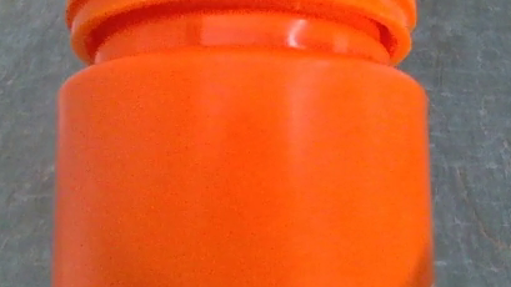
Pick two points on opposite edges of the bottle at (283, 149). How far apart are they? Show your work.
Actual size ≈ 4.6 cm
Edge pixels: (58, 149), (427, 149)
Size in the image = 427 − 58 = 369 px
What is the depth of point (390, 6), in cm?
6.0
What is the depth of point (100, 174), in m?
0.05
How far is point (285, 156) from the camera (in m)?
0.05
